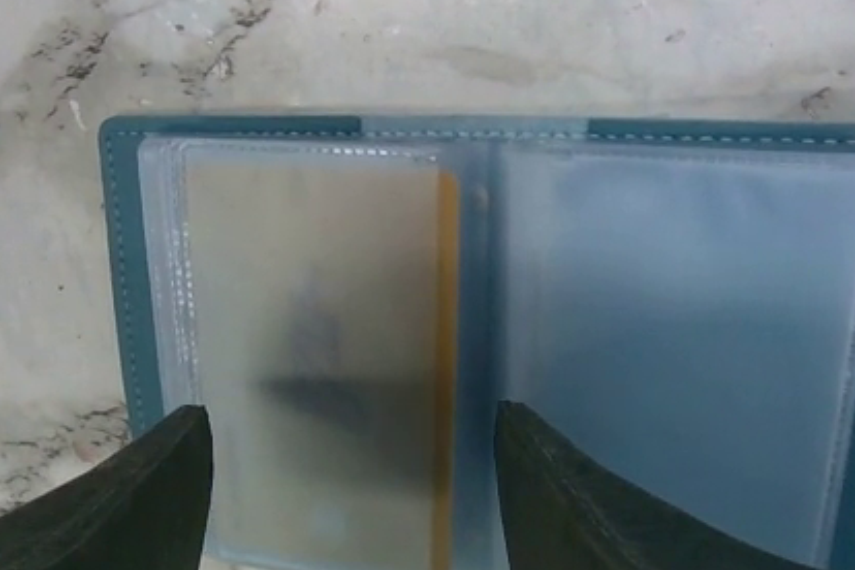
(1) Do I correct left or right to get aligned with the card holder seen at x=723, y=302?
Solution: right
